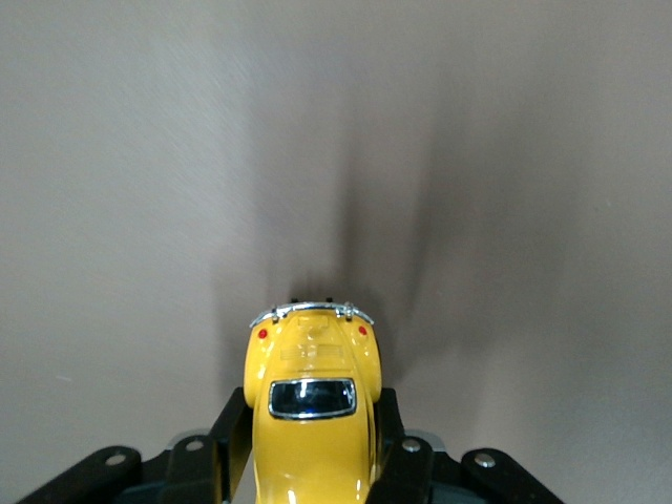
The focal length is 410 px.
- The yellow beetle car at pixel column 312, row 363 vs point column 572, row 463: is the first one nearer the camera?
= Yes
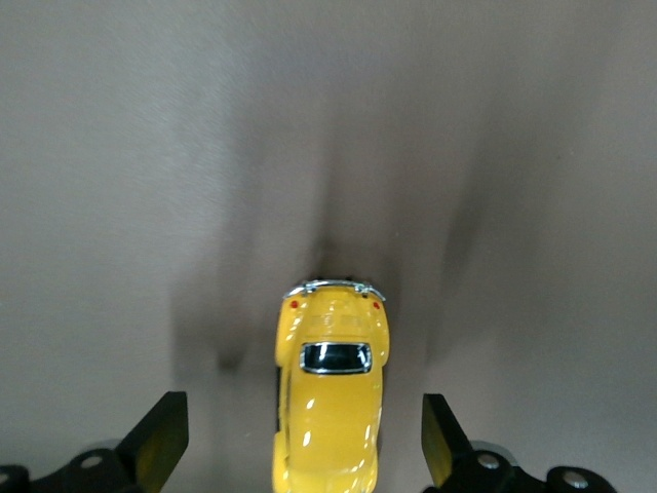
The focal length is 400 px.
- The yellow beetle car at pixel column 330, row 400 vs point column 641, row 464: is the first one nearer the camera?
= Yes
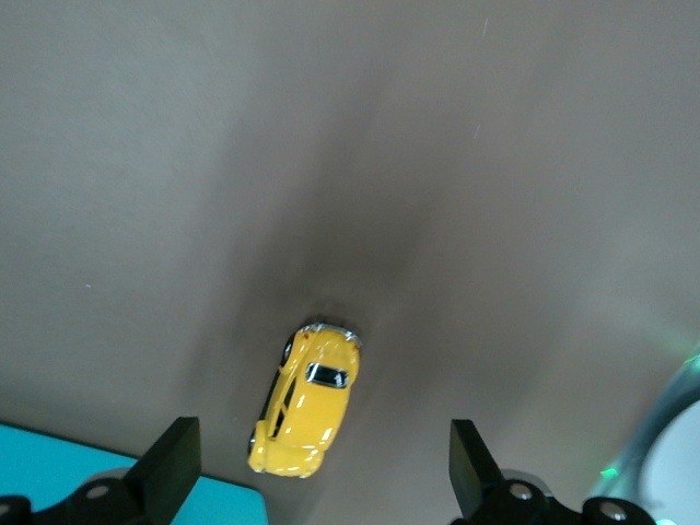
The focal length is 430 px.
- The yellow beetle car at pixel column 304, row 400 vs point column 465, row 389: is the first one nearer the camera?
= Yes
